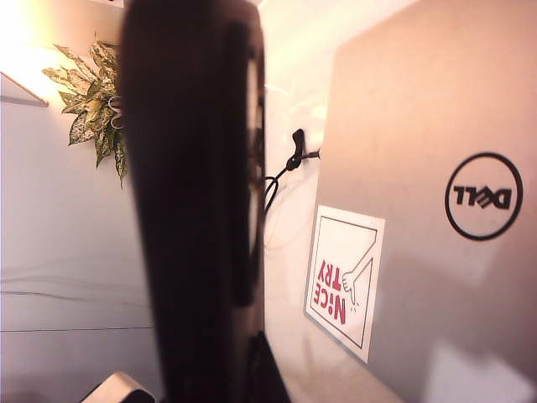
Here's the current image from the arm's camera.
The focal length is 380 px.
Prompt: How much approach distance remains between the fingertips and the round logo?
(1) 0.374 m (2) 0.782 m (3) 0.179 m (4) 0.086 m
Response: (4)

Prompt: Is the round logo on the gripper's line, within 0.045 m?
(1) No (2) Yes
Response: (1)

